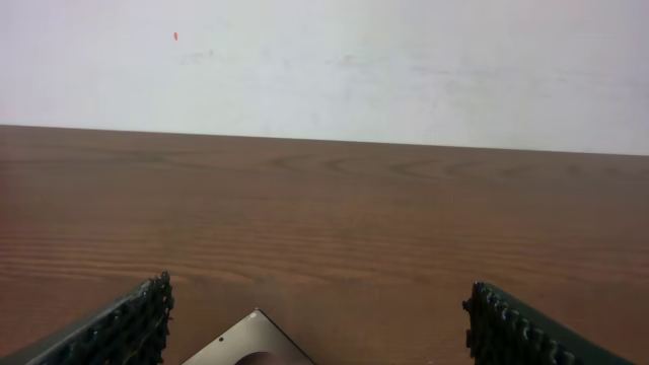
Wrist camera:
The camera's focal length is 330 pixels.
> Relative to the TCP, is the phone at (248, 343) off to the right? Yes or no?
no
> wrist camera vertical offset from the gripper axis to the phone at (248, 343)
down: 147 millimetres
> How far to go forward till I'm level with the phone at (248, 343)?
~100 millimetres
